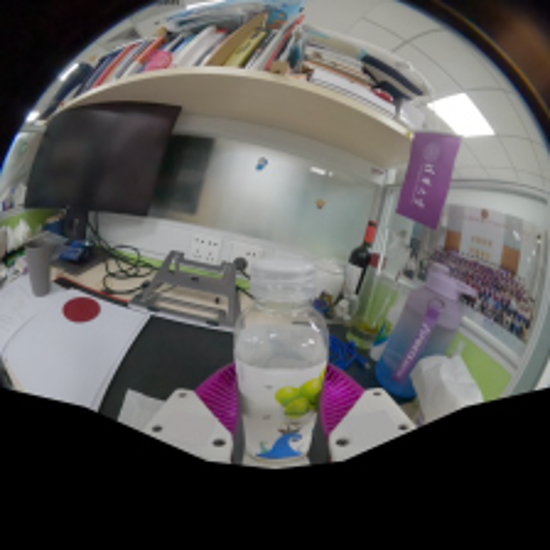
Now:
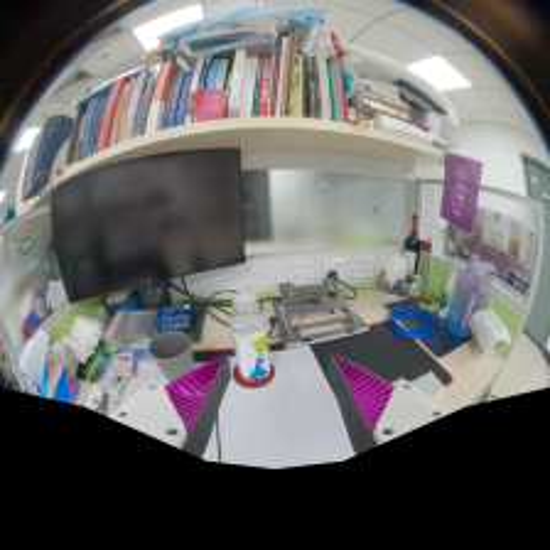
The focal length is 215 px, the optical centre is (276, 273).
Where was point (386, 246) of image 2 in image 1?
[328, 257]
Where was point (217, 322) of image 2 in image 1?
[104, 270]
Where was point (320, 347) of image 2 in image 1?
[159, 321]
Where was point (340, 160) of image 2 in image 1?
[287, 139]
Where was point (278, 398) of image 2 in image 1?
[71, 337]
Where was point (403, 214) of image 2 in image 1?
[359, 223]
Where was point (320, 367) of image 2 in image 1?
[137, 339]
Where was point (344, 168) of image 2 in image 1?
[290, 147]
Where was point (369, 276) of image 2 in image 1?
hidden
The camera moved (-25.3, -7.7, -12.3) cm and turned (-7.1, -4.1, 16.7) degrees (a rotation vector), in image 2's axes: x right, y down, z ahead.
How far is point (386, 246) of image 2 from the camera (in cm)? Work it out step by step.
In image 1: (328, 257)
Lens distortion: too large to triangulate
Estimated depth ≈ 72.6 cm
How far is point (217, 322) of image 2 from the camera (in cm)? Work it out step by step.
In image 1: (104, 270)
Lens distortion: too large to triangulate
Estimated depth ≈ 59.2 cm
